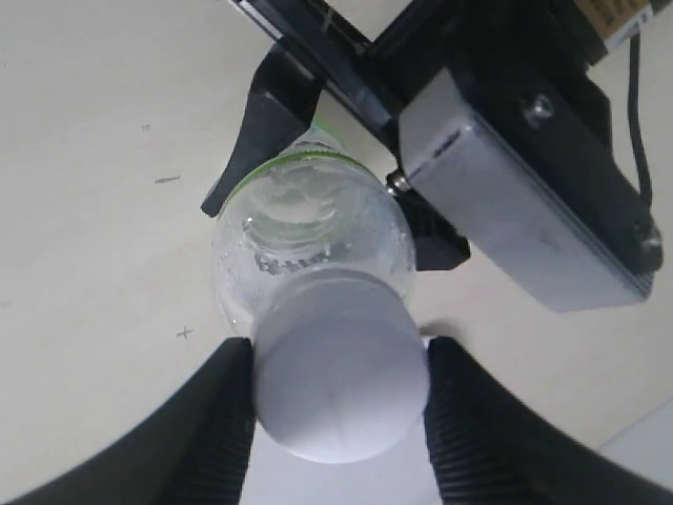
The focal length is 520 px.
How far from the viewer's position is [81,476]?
2.69 inches

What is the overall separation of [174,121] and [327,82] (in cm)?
14.3

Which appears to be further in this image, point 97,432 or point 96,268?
point 97,432

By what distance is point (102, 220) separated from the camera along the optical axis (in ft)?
0.980

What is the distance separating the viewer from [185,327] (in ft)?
1.119

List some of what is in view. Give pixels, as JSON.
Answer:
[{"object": "bottle cap", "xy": [339, 383]}]

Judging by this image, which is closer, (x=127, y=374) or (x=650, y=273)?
(x=650, y=273)

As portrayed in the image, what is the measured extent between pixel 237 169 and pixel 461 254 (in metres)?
0.094

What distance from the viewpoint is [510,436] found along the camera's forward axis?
0.259ft

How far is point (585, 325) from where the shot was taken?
48.7 cm

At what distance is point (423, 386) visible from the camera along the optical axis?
10.9cm

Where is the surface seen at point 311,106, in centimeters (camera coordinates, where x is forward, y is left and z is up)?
(18.4, 0.8, 4.4)

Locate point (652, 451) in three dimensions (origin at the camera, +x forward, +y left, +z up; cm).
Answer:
(58.2, -35.4, -24.5)

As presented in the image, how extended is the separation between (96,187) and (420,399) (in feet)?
0.804

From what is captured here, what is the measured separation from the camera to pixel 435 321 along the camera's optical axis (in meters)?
0.420

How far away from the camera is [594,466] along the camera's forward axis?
70 millimetres

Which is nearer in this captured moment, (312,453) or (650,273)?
(312,453)

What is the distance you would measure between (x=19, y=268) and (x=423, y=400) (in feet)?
0.876
